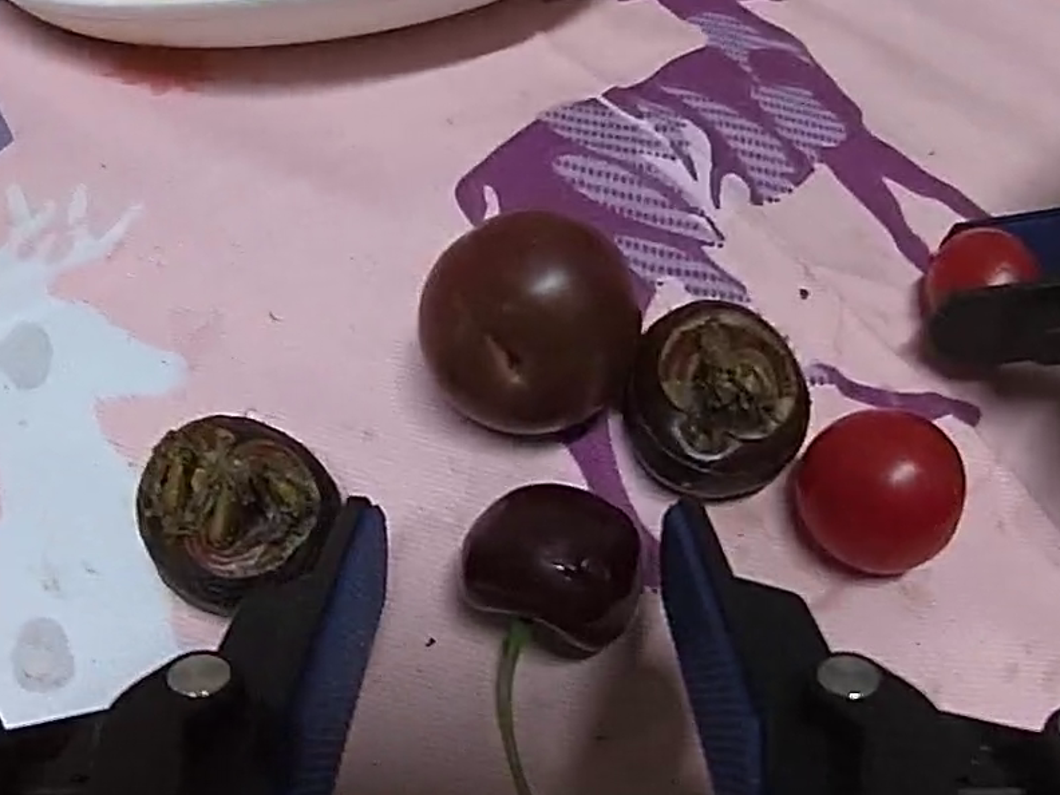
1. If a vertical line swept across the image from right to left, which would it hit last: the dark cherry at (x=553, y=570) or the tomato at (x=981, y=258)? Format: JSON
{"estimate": "the dark cherry"}
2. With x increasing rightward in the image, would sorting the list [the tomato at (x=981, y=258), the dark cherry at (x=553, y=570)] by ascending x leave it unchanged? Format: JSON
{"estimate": "no"}
